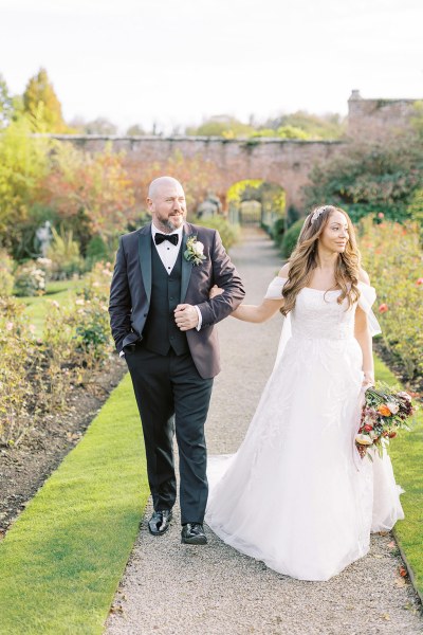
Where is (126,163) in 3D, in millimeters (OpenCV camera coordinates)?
(-2877, -5200, 24188)

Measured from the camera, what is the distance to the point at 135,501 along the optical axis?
4316 mm

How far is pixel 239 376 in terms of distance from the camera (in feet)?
25.3

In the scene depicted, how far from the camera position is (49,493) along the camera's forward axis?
4.48 metres

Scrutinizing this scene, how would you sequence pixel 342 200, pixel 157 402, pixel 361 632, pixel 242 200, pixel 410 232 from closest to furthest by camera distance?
pixel 361 632 → pixel 157 402 → pixel 410 232 → pixel 342 200 → pixel 242 200

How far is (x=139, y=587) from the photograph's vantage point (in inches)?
131

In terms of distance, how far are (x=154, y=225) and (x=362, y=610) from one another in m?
2.03

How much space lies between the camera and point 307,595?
3227 mm

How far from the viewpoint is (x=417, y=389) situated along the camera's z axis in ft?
22.4

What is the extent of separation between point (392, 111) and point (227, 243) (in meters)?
9.19

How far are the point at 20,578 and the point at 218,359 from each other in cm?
143

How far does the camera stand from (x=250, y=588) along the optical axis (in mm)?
3289

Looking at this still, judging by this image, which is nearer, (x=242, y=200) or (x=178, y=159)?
(x=178, y=159)

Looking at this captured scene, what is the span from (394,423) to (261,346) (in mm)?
5746

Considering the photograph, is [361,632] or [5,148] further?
[5,148]

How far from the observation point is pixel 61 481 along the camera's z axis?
4680mm

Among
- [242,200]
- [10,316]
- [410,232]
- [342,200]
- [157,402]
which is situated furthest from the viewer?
[242,200]

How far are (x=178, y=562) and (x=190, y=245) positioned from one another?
158 centimetres

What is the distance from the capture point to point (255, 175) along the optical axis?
25.2 m

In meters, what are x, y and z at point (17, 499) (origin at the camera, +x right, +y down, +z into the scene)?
(-1.22, 1.14, 4.50)

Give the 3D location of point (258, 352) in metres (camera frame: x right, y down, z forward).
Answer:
(0.58, 0.44, 8.89)

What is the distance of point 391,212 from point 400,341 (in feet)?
43.7

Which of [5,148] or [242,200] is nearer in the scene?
[5,148]
